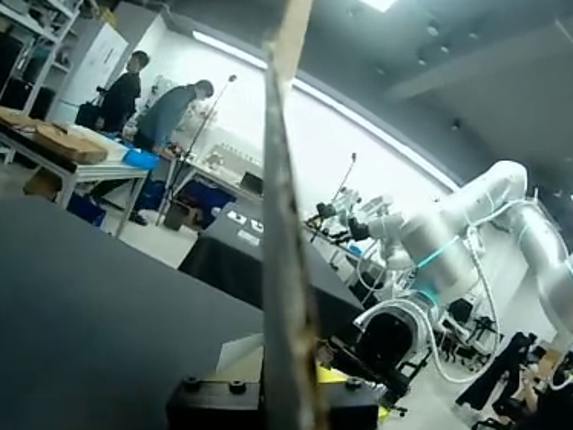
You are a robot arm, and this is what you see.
farther one between point x=123, y=8 and point x=196, y=351:
point x=123, y=8
distance from camera to point x=533, y=296 (m):
4.59
camera range to point x=222, y=61 (m):
4.44
depth reading for point x=75, y=315 (m):
0.36
which nearer point x=72, y=126 vs point x=504, y=364:
point x=72, y=126
point x=222, y=61 distance from point x=504, y=364 (m):
5.20
point x=72, y=126 ↔ point x=75, y=315 distance (m):
1.67
